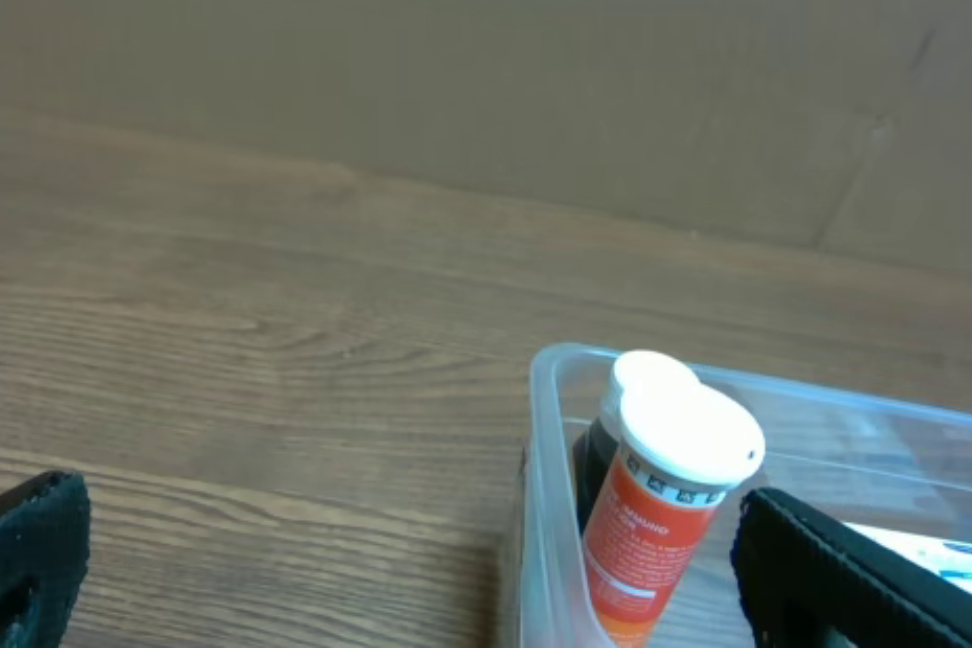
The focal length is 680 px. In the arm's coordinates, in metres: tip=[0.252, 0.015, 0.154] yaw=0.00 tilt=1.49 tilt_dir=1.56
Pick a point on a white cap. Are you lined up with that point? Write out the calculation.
White cap: pixel (642, 364)
Going straight down, the gripper lands: below the picture
Error right in the picture ≈ 0.088 m
Error up in the picture ≈ 0.114 m
Picture right, in the arm's axes = (cos(yaw), sin(yaw)) = (cos(0.00), sin(0.00)) = (1.000, 0.000)
Picture up, in the arm's axes = (-sin(yaw), cos(yaw)) = (0.000, 1.000)
Move = error right * picture right + error up * picture up = 0.088 * (1.000, 0.000) + 0.114 * (0.000, 1.000) = (0.088, 0.114) m
Target = tip + move = (0.252, 0.015) + (0.088, 0.114) = (0.340, 0.129) m
Distance to move = sqrt(0.088^2 + 0.114^2) = 0.144 m
Lined up (within 0.02 m)? 0.144 >= 0.02, so no
